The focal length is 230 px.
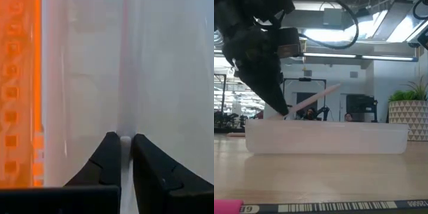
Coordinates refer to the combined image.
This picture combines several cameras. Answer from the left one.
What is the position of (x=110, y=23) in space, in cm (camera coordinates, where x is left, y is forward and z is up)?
(-0.3, 17.6, 6.5)

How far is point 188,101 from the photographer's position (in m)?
0.170

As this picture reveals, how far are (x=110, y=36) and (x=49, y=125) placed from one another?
3.21 inches

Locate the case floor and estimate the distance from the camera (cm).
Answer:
(183, 83), 17.2 cm

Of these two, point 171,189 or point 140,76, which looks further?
point 140,76

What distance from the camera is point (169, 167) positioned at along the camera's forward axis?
2.81 inches

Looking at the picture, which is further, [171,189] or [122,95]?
[122,95]

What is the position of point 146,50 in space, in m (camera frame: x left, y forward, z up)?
(-0.031, 0.175, 0.043)

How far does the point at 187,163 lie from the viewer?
0.159m

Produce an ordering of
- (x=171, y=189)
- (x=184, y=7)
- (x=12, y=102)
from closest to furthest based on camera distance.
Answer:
(x=171, y=189) → (x=12, y=102) → (x=184, y=7)

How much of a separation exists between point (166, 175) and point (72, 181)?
2.7 centimetres

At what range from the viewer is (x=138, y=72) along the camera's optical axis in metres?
0.172

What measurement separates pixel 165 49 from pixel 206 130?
0.225 ft

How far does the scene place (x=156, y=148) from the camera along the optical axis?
0.289 ft

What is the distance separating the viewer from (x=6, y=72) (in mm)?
163

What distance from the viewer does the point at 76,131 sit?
15.7cm

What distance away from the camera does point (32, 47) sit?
0.167m

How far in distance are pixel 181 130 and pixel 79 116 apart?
7.4 centimetres
